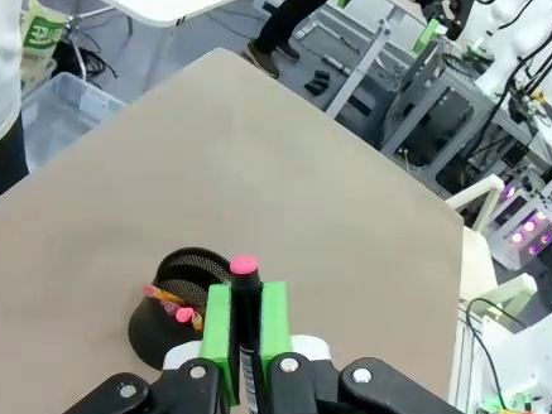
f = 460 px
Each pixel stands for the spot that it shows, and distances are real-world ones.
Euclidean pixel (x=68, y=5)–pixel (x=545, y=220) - 3.10 metres
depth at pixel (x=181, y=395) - 0.11 metres
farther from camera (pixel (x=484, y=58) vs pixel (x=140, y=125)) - pixel (x=484, y=58)
